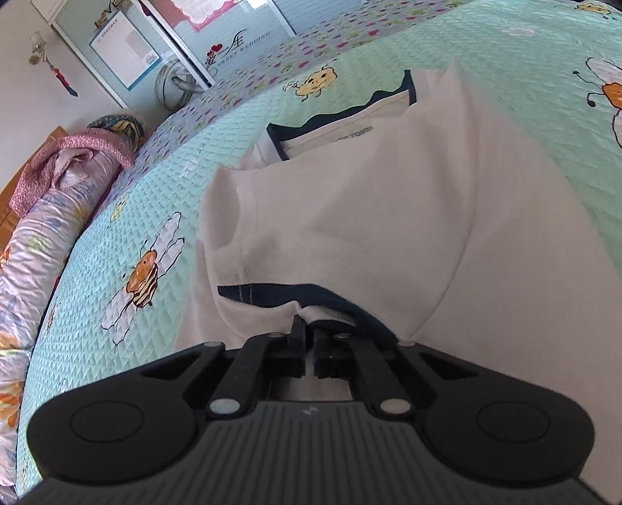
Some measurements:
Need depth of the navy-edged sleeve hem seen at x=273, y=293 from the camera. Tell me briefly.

The range from the camera to the navy-edged sleeve hem seen at x=273, y=293 is 139 mm.

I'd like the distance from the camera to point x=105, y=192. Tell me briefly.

Point x=105, y=192 is at a depth of 1012 mm.

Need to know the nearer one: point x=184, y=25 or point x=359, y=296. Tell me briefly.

Point x=184, y=25 and point x=359, y=296 differ in depth, and the closer of them is point x=359, y=296.

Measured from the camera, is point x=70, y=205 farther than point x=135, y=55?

No.

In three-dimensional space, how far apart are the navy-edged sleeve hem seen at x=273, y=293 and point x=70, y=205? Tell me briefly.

The straight-line distance between the navy-edged sleeve hem seen at x=273, y=293 and point x=70, y=205 is 1150 mm.

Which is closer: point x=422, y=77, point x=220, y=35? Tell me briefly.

Between point x=422, y=77 and point x=220, y=35, the one closer to the camera is point x=422, y=77.

